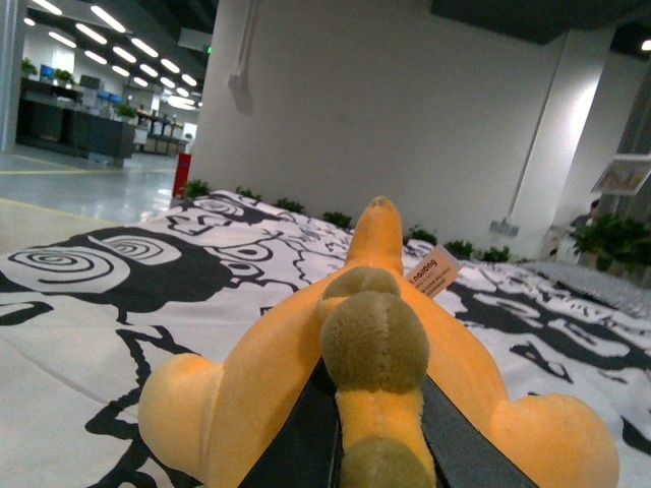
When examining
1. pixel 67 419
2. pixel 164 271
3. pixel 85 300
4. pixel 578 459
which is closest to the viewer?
pixel 578 459

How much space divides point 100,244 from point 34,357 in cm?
34.0

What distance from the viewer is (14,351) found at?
251 millimetres

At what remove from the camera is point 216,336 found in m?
0.365

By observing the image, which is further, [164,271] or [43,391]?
[164,271]

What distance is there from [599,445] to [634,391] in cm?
37.8

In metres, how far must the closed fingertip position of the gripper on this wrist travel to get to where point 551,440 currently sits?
0.084

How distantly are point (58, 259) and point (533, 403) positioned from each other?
0.496 metres

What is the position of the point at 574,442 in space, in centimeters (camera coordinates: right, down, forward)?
(8.3, 6.5, 13.3)

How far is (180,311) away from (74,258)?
6.97 inches

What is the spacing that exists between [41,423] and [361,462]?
0.728ft

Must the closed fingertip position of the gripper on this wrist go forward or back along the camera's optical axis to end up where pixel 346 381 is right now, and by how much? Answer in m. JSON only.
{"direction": "back", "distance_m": 0.031}

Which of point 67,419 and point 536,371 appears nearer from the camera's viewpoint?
point 67,419

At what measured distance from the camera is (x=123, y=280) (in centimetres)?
44.6

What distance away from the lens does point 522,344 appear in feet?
1.726

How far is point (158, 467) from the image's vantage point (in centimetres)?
20.6

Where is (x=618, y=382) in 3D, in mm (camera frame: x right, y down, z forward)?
(324, 149, 442)

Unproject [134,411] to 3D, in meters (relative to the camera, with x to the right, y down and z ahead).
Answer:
(-0.114, 0.098, 0.240)

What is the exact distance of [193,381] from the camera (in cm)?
15.8

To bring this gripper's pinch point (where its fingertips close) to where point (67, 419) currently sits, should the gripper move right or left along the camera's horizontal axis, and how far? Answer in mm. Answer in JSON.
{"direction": "left", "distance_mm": 147}

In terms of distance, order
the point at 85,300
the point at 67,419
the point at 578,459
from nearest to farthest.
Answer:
the point at 578,459, the point at 67,419, the point at 85,300

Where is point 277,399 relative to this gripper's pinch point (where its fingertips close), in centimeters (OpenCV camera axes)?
(-2.1, 2.0, 1.2)

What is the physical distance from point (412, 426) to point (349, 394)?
0.011 meters

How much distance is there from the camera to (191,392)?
0.506ft

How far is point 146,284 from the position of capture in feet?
1.490

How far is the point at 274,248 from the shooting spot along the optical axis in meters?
0.742
